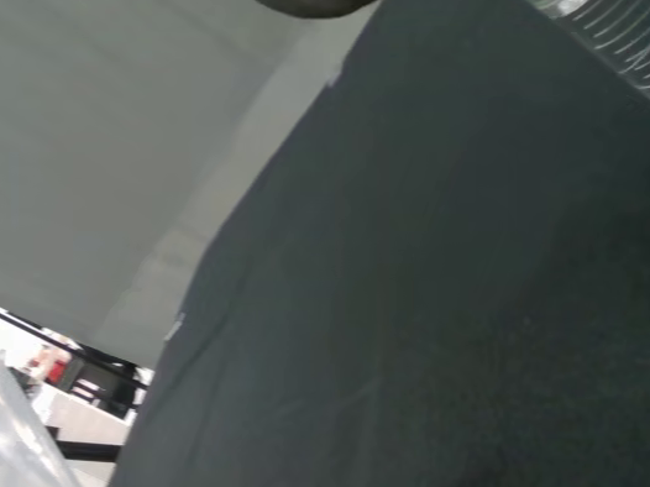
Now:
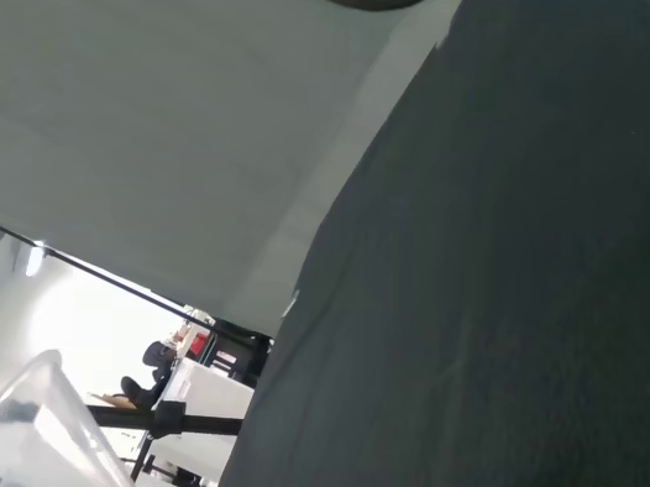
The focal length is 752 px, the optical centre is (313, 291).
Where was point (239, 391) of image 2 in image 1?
[103, 419]
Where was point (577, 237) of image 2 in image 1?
[488, 266]
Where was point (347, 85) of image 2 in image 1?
[231, 114]
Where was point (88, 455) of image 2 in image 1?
[41, 459]
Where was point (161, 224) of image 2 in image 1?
[27, 241]
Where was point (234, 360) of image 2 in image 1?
[96, 388]
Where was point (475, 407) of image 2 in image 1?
[391, 422]
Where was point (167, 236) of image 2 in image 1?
[33, 255]
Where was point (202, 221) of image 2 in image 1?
[72, 241]
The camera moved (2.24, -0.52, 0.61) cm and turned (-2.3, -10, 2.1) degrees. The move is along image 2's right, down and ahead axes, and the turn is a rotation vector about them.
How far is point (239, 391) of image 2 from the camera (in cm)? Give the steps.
Match in image 1: (103, 419)
Lens distortion: small
Without the rotation = (103, 419) rotated by (2.3, 10, -2.1) degrees = (244, 389)
Disparity in x = 244 - 239 = 5 px, too small to triangulate
Estimated depth ≈ 240.5 cm
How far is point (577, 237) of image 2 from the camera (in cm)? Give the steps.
Match in image 1: (488, 266)
Lens distortion: small
Without the rotation = (488, 266) rotated by (2.3, 10, -2.1) degrees = (633, 224)
Disparity in x = 633 - 577 = 56 px
Pixels from centre = 633 - 313 = 320 px
Depth = (focal length * move right - pixels from centre * move ahead) / disparity = (752 * 2.24 - 320 * 0.61) / 56 = (1684.48 - 195.2) / 56 = 1489.28 / 56 = 26.6 cm
